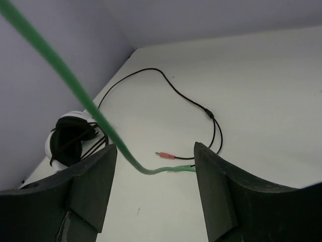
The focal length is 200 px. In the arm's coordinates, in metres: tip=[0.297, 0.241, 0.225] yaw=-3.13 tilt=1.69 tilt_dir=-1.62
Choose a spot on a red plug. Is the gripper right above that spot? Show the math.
Red plug: at (165, 155)
Where the gripper would land: (225, 232)
Error right in the picture ≈ -0.083 m
Error up in the picture ≈ 0.153 m
Picture right, in the arm's axes = (cos(yaw), sin(yaw)) = (cos(-3.13), sin(-3.13)) = (-1.000, -0.012)
Picture up, in the arm's axes = (-sin(yaw), cos(yaw)) = (0.012, -1.000)
Move = error right × picture right + error up × picture up = -0.083 × (-1.000, -0.012) + 0.153 × (0.012, -1.000) = (0.085, -0.152) m
Target = tip + move = (0.297, 0.241) + (0.085, -0.152) = (0.382, 0.089) m
Distance to move = √(0.085² + (-0.152)²) = 0.174 m
Lined up (within 0.02 m)? 0.174 ≥ 0.02, so no
